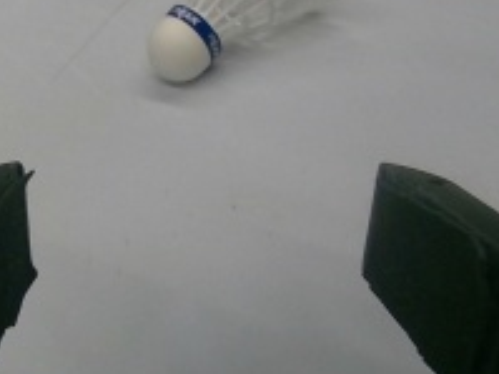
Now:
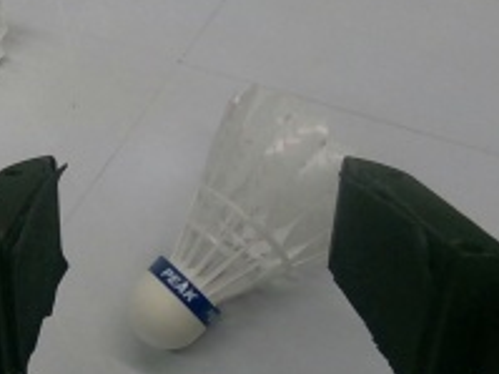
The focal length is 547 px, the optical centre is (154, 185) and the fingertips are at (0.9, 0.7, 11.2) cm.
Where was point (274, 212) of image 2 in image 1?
out of view
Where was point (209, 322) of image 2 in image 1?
[213, 50]
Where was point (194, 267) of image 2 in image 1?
[203, 8]
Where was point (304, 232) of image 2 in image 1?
out of view
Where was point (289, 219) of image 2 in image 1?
out of view
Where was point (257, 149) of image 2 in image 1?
out of view
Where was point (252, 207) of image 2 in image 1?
out of view
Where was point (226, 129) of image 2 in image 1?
out of view
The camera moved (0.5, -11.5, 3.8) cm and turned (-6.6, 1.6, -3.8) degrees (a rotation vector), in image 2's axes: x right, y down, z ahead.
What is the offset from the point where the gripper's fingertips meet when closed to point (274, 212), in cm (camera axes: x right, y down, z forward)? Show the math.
Same point in image 1: out of view, so can't triangulate
Depth ≈ 15.4 cm
Right of the camera = (x - centre x) × depth / focal length = (274 - 154) × 15.4 / 547 = 3.4 cm
Down from the camera = (y - centre y) × depth / focal length = (212 - 185) × 15.4 / 547 = 0.8 cm
Offset = (right, down, depth) - fingertips = (3.4, 0.8, 15.4) - (0.9, 0.7, 11.2) = (2.5, 0.1, 4.2) cm
Between the fingers? no
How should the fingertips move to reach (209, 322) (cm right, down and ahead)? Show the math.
Same point in image 1: (213, 50)
Lens distortion: small
With the camera's turn undone = (213, 50) rotated by (6.6, -1.6, 3.8) degrees = (211, -15)
Shift in y = -15 - 322 = -337 px
Pixels from centre = -15 - 185 = -200 px
Depth = (focal length × move down - pixels from centre × move ahead) / shift = (547 × (-11.5) - (-200) × 3.8) / (-337) = (-6290.5 - (-760)) / (-337) = -5530.5 / (-337) = 16.4 cm
Right of the camera = (x - centre x) × depth / focal length = (209 - 154) × 16.4 / 547 = 1.6 cm
Down from the camera = (y - centre y) × depth / focal length = (322 - 185) × 16.4 / 547 = 4.1 cm
Offset = (right, down, depth) - fingertips = (1.6, 4.1, 16.4) - (0.9, 0.7, 11.2) = (0.7, 3.4, 5.2) cm
Between the fingers? no
